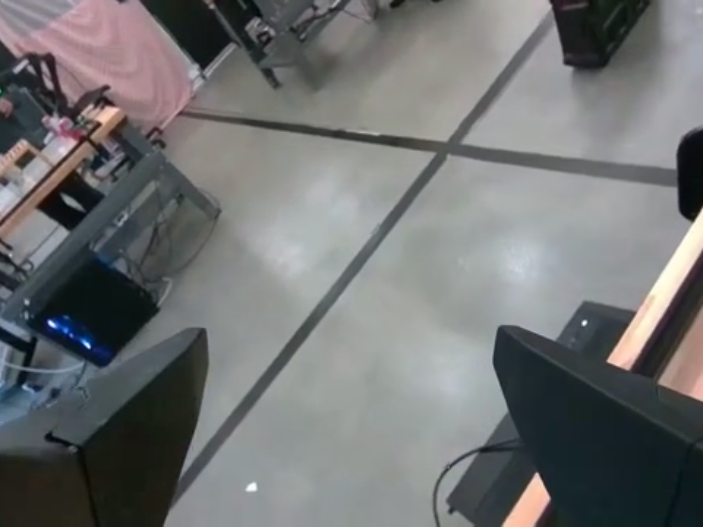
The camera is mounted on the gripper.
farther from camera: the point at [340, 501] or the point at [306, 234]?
The point at [306, 234].

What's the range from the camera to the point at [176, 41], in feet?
14.0 ft.

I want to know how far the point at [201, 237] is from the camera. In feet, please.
9.4 ft.

